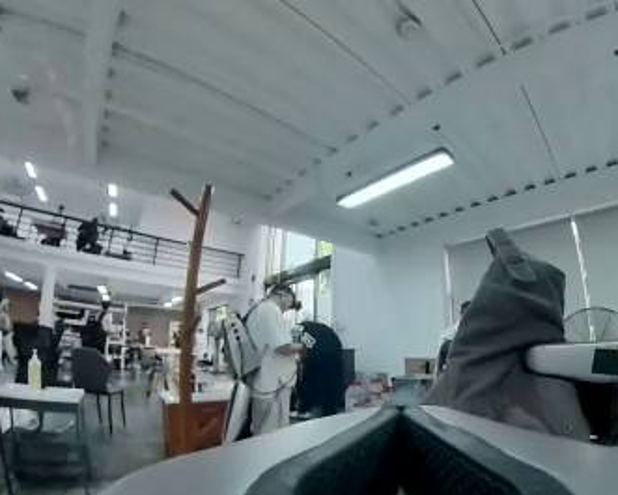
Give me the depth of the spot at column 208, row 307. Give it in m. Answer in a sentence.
The camera is separated from the spot at column 208, row 307 by 5.72 m.
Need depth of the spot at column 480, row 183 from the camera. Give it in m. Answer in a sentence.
Along the camera's viewing axis, the spot at column 480, row 183 is 2.66 m out.
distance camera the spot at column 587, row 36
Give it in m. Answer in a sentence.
The spot at column 587, row 36 sits 0.88 m from the camera.
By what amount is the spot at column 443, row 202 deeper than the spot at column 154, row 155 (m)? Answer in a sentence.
The additional distance from the camera to the spot at column 443, row 202, beyond the spot at column 154, row 155, is 0.43 m.
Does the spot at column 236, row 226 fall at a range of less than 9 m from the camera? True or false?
True.
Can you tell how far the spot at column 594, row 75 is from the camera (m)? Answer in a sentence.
Seen from the camera, the spot at column 594, row 75 lies at a depth of 1.09 m.
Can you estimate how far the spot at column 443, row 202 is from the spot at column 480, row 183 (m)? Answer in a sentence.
The spot at column 443, row 202 lies at a distance from the spot at column 480, row 183 of about 0.58 m.
